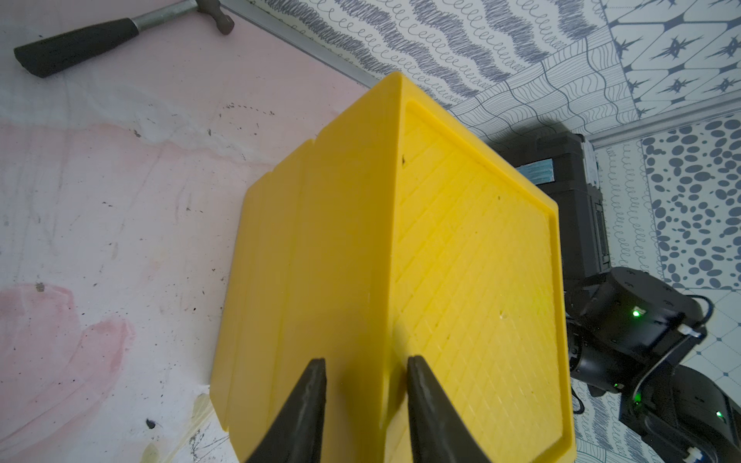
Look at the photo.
To be in line with the steel hammer at (104,34), the fingertips should slide 22 cm left.
The remaining forward travel before the fingers are even with the steel hammer at (104,34) is 19 cm.
